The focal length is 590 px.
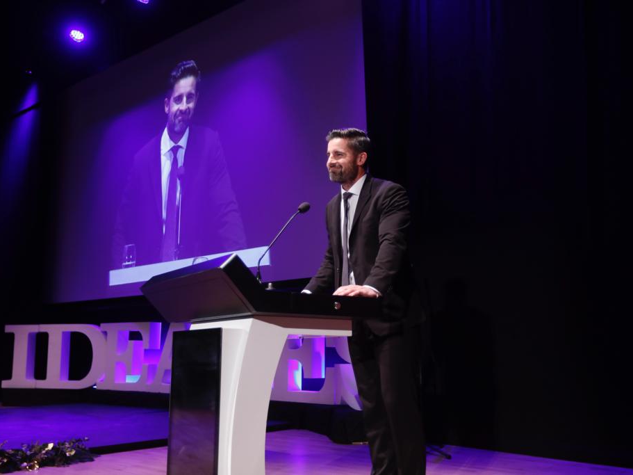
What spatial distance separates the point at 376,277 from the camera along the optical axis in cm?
206

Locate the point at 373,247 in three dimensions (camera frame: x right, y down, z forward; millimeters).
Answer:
(225, 39, 2319)

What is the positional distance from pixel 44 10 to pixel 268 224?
373 cm

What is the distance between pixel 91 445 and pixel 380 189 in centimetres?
260

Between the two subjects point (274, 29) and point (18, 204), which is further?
point (18, 204)

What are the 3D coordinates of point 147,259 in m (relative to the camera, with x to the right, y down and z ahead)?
(-1.74, 0.23, 6.03)

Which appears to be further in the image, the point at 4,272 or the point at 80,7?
the point at 4,272

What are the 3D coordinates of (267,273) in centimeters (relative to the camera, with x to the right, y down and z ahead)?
(-41, 30, 489)

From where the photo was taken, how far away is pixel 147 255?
6033 mm

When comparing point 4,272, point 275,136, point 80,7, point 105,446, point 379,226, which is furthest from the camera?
point 4,272

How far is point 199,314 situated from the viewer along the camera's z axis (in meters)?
1.96

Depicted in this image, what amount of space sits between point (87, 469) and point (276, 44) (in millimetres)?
3728

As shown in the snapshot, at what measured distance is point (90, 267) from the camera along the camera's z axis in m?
6.91

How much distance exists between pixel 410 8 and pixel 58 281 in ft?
18.1

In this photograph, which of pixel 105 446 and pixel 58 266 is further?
pixel 58 266

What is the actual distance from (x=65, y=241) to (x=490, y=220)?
560 centimetres

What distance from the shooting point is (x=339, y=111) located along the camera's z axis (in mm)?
4624

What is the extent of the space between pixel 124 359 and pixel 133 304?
24.3 inches

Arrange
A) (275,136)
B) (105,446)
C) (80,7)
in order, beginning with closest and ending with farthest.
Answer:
(105,446), (275,136), (80,7)

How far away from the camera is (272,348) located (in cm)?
177

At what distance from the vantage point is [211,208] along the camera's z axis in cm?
546

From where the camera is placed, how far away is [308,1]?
4.98 metres

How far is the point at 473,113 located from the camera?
12.8 ft
